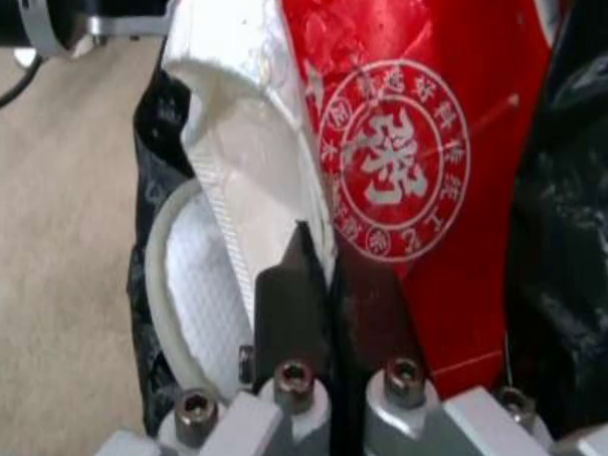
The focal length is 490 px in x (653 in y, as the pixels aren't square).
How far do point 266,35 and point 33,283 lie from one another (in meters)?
0.874

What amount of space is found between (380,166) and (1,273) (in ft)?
3.154

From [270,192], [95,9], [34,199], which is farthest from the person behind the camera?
[34,199]

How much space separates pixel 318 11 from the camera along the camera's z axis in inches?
5.63

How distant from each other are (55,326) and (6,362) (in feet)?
0.310

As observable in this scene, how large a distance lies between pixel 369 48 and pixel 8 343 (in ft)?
2.768

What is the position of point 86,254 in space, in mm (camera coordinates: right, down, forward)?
(-385, 35, 838)

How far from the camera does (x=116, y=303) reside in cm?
74.7

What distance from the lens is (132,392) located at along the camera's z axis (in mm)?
652

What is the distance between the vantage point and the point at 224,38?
0.120 metres

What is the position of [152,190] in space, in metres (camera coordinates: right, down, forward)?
(-0.078, -0.014, 0.246)

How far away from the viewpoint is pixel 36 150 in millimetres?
1094

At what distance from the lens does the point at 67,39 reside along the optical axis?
0.777 ft

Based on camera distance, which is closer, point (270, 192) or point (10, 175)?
point (270, 192)

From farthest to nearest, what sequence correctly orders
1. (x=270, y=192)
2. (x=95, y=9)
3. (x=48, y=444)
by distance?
(x=48, y=444), (x=95, y=9), (x=270, y=192)

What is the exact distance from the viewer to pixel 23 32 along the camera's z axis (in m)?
0.230

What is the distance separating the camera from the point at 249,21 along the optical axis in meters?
0.121

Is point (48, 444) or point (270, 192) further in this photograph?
point (48, 444)

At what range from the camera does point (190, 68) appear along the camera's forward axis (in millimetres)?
125

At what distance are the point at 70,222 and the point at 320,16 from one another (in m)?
0.886

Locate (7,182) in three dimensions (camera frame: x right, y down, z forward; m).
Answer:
(-0.673, -0.078, 1.065)

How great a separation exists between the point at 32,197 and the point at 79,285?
30.3 centimetres

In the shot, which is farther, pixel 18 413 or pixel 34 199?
pixel 34 199
